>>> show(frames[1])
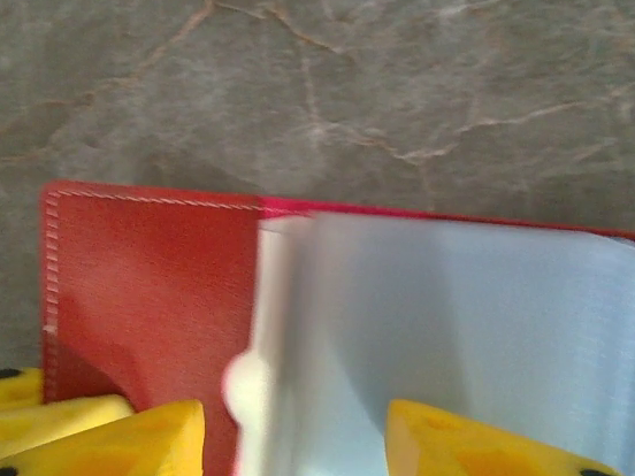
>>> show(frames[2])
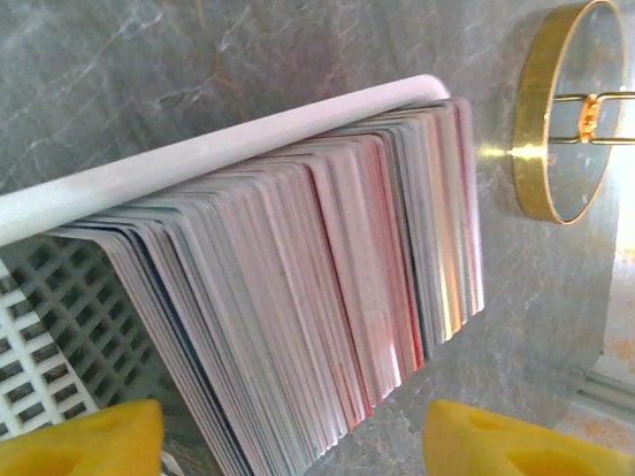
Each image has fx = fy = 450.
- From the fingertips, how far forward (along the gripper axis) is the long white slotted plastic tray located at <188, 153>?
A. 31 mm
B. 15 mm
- A
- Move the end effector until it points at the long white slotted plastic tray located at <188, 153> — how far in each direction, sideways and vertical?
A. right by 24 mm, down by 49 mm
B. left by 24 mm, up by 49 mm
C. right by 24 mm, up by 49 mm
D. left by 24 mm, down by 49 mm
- B
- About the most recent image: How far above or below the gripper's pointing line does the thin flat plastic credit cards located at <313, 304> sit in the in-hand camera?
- Up by 11 mm
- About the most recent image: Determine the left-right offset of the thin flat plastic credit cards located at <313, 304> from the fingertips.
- Right by 4 mm
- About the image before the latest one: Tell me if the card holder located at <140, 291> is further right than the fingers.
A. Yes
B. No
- B
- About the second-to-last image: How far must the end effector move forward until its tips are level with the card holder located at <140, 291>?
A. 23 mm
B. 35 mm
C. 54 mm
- B
